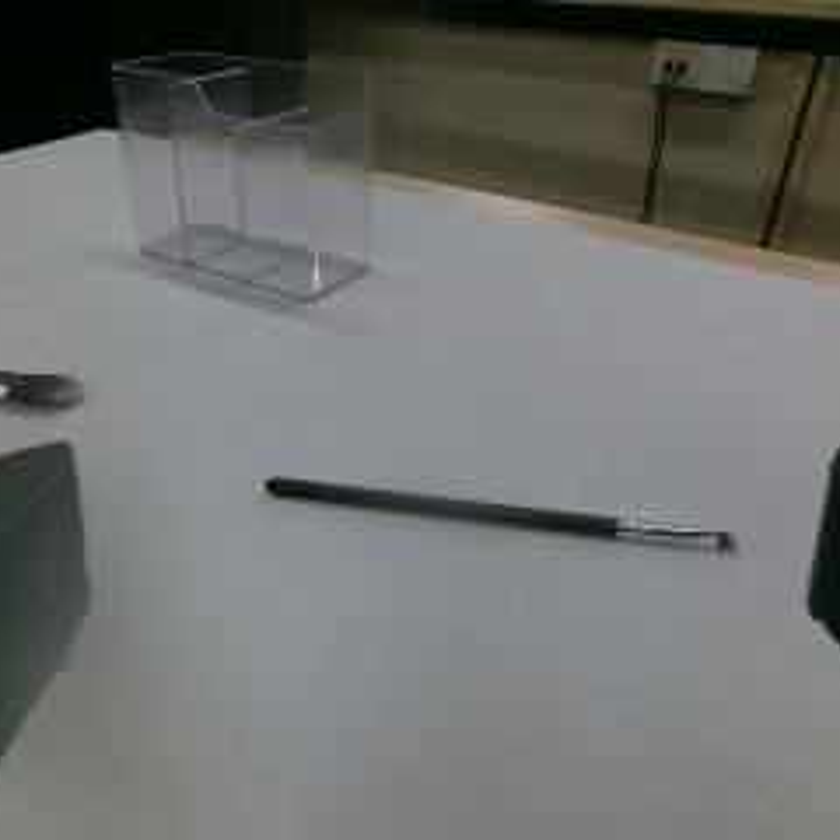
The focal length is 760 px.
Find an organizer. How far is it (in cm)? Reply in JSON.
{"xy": [246, 131], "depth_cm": 35.1}
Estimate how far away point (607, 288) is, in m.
0.402
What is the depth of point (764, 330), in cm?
36.5
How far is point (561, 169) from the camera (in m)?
1.553
